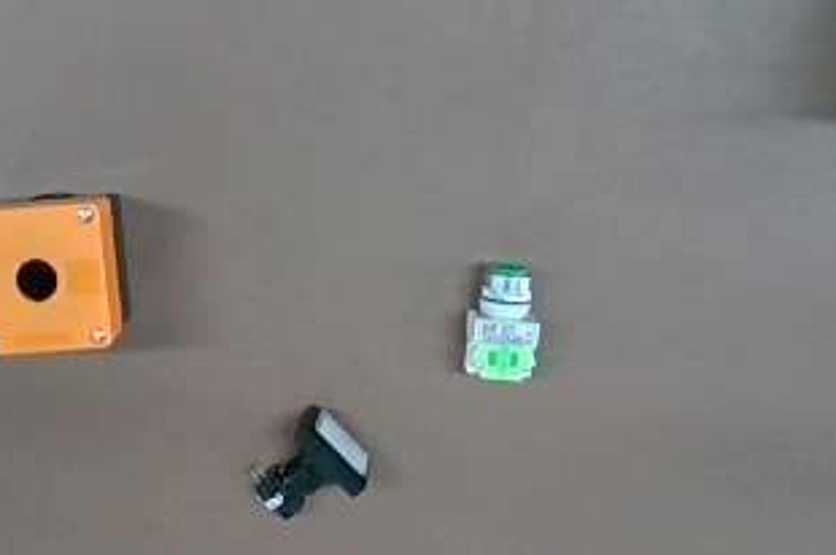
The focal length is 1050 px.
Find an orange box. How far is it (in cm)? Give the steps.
Pixel: (49, 292)
Edges: (40, 200), (53, 351)
Size in the image = sqrt((53 - 40)**2 + (351 - 200)**2) = 152 px
Actual size ~ 7.9 cm
Depth = focal length * actual size / size in the image = 1050 * 7.9 / 152 = 54.6 cm
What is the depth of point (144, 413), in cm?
61.6
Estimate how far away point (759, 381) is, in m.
0.62
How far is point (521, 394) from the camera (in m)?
0.62
